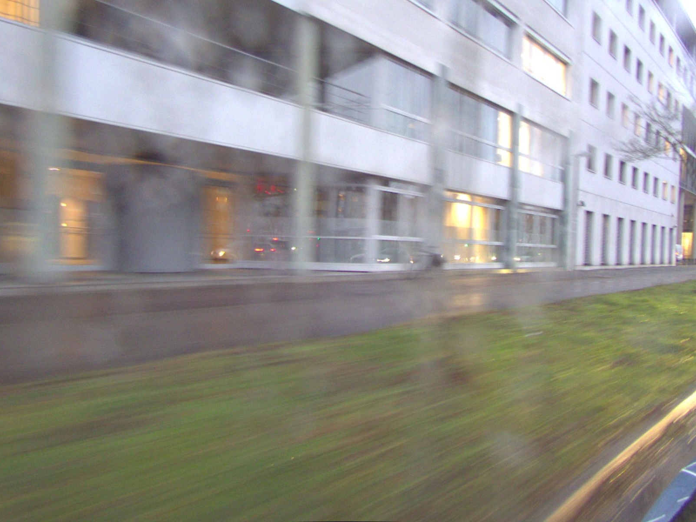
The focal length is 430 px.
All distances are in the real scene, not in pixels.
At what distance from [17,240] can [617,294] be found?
42.5ft

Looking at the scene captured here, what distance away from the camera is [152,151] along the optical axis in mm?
10342

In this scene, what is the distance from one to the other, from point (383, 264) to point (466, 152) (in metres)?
9.37

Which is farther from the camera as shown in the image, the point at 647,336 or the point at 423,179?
the point at 423,179

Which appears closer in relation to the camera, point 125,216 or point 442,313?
point 442,313

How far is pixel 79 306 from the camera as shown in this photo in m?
6.23

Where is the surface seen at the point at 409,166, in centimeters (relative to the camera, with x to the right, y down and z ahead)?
(192, -285, 1357)

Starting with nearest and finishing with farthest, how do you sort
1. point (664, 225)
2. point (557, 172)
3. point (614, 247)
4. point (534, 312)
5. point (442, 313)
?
point (442, 313) → point (534, 312) → point (557, 172) → point (614, 247) → point (664, 225)

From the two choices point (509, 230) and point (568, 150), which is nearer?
point (509, 230)

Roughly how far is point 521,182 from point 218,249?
1333cm

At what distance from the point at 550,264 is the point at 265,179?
14.3 meters

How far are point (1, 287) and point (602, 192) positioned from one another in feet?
88.1

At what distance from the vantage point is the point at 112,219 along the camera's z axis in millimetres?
10540

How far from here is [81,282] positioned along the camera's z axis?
298 inches

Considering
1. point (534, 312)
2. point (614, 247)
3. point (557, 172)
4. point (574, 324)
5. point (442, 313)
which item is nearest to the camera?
point (442, 313)

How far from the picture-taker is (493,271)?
55.0 feet

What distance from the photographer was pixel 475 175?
52.8ft

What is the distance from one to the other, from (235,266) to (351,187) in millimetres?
4173

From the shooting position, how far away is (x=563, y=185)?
21.3m

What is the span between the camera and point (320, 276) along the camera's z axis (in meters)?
11.1

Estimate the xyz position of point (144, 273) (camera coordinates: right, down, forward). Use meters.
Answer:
(-4.59, 0.27, 9.74)

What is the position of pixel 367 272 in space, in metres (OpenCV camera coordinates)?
(0.56, 0.31, 12.39)

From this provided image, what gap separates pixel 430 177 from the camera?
14267mm
